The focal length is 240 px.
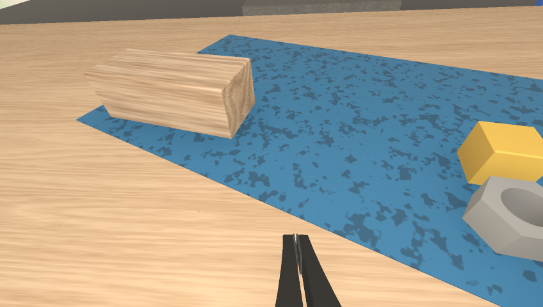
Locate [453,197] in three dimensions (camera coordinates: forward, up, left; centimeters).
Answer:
(15.5, -2.9, -11.9)

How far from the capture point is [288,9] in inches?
48.64

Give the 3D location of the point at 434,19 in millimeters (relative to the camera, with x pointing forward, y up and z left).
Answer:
(411, 234, -284)

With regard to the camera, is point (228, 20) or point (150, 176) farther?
point (228, 20)

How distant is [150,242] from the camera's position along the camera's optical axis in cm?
14.3

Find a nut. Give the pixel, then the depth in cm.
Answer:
(504,223), 12.1 cm

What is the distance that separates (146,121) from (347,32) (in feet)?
1.11

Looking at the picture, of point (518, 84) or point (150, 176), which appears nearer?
point (150, 176)

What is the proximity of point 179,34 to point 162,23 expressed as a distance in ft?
0.30

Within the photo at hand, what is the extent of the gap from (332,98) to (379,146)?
0.261 ft

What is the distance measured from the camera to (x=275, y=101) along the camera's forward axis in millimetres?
247

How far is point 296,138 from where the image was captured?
0.20 meters

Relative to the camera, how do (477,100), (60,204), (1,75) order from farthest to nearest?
(1,75) → (477,100) → (60,204)

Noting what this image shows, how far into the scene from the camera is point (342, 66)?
29.7 centimetres

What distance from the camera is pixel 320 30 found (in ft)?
1.31

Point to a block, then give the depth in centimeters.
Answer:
(501, 153), 14.0 centimeters

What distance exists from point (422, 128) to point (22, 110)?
1.343 ft

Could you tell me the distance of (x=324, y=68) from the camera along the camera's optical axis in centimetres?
29.5

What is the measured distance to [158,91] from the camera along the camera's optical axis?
0.19m
